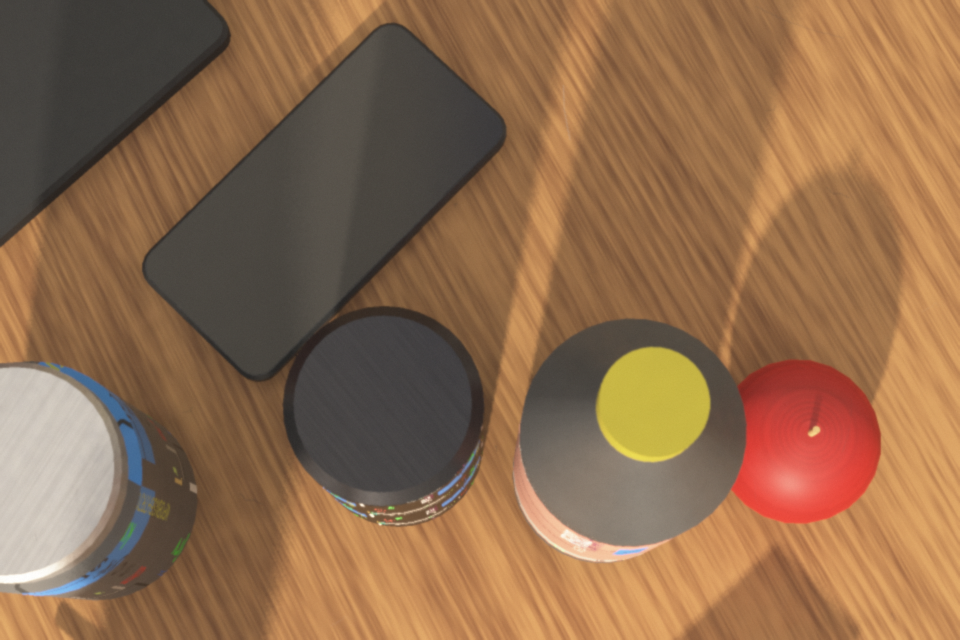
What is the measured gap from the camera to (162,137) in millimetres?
720

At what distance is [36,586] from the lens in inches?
22.39

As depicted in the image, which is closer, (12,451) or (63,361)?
(12,451)

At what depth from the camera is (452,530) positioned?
692 millimetres

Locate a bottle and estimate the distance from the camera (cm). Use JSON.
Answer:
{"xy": [626, 440], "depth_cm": 47.9}

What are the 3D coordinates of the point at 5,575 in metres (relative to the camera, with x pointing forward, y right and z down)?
(0.551, -0.147, 0.079)

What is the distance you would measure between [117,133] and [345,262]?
10.5 centimetres

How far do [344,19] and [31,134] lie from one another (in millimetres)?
134

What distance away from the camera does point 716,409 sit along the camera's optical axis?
522mm

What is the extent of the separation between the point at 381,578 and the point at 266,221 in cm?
14.8

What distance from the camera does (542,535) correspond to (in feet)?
2.20

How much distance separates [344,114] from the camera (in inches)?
28.07

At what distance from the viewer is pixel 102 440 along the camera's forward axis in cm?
55.9

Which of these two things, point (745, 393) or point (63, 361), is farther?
point (63, 361)

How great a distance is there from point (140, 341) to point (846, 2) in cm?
31.8

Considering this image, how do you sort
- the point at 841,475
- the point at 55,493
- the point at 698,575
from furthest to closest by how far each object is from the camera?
the point at 698,575
the point at 841,475
the point at 55,493

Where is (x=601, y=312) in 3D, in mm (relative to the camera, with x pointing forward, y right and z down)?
(707, 48, -3)

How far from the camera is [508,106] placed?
0.72 m
